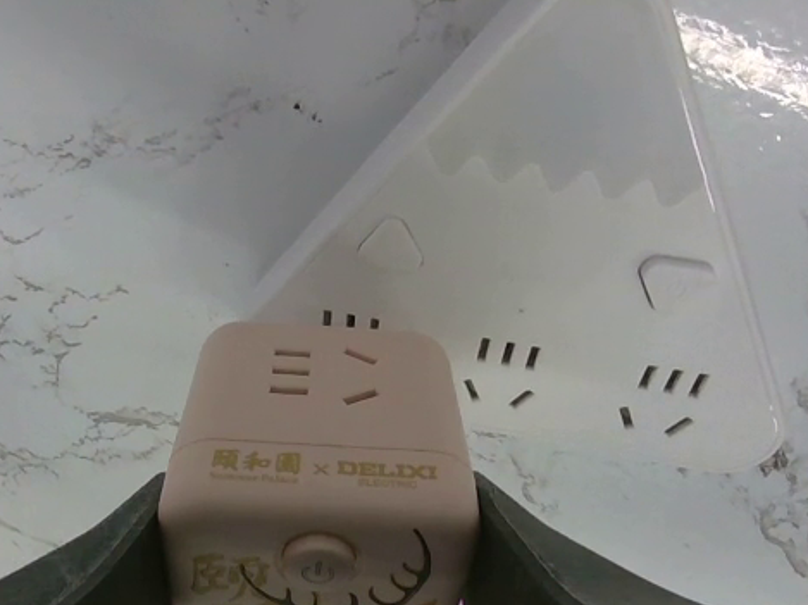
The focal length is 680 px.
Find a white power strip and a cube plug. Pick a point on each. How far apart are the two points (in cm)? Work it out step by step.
White power strip: at (593, 307), depth ≈ 16.3 cm
Cube plug: at (321, 497), depth ≈ 11.3 cm
Gap across the image ≈ 7.6 cm
Depth gap = 16.3 - 11.3 = 5.0 cm
Straight-line distance = √(gap across the image² + depth gap²) = √(7.6² + 5.0²) = 9.1 cm
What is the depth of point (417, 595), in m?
0.122
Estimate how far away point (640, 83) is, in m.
0.132
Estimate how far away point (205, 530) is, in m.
0.113
